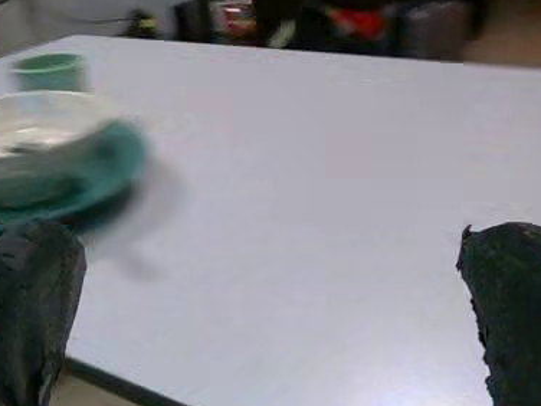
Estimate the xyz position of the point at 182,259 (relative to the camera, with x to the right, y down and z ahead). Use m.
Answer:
(-0.063, 0.040, 0.410)

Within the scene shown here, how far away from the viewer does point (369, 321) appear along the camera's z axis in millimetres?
355

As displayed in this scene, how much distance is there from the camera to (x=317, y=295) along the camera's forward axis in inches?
14.83

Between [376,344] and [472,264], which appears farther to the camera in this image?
[376,344]

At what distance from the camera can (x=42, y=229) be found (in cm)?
8.8

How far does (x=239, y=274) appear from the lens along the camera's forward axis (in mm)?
397

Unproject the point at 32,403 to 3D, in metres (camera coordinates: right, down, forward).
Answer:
(-0.031, 0.026, 0.074)

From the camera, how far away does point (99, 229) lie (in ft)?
1.45

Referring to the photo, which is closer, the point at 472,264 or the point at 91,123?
the point at 472,264

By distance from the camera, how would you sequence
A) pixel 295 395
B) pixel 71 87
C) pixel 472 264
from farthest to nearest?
pixel 71 87, pixel 295 395, pixel 472 264

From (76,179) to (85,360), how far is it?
18.1 centimetres

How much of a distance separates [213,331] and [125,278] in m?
0.08

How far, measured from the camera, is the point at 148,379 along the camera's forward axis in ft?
1.05

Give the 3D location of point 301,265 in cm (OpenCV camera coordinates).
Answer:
(2.0, 4.3, 40.5)

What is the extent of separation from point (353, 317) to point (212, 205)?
6.41 inches

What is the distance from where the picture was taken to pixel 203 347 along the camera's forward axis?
0.34m

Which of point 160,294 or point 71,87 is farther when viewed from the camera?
point 71,87

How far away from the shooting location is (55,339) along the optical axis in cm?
8.4

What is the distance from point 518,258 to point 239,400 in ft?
0.80

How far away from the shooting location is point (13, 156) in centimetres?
40.8

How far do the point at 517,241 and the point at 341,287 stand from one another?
0.30 m

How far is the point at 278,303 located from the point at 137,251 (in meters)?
0.11

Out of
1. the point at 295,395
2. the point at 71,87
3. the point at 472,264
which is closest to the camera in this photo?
the point at 472,264
